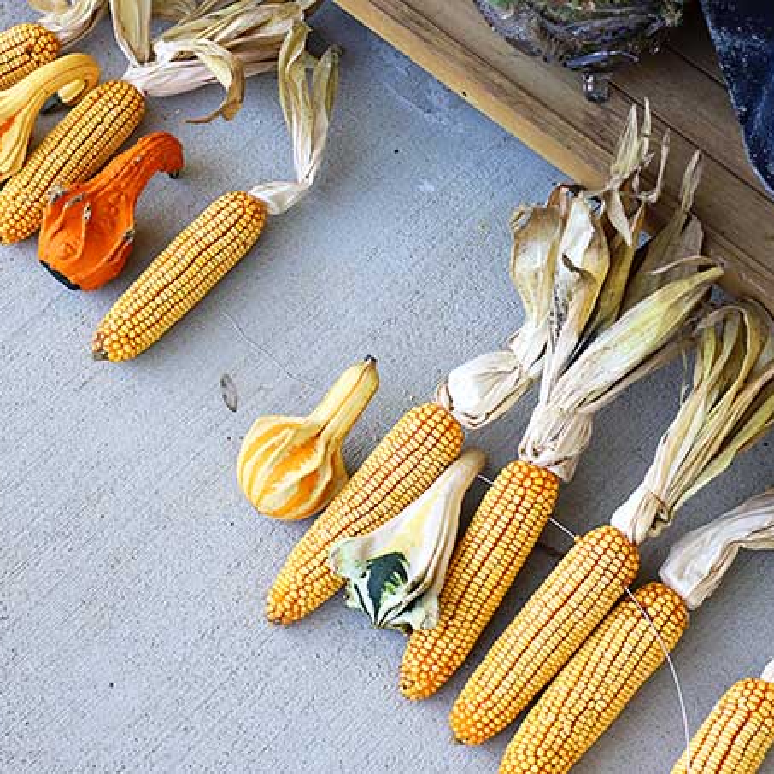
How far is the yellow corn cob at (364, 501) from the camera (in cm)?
179.4
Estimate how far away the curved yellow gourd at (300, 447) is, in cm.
181.7
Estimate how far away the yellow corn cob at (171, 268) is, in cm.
189.8
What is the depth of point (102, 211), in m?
1.914
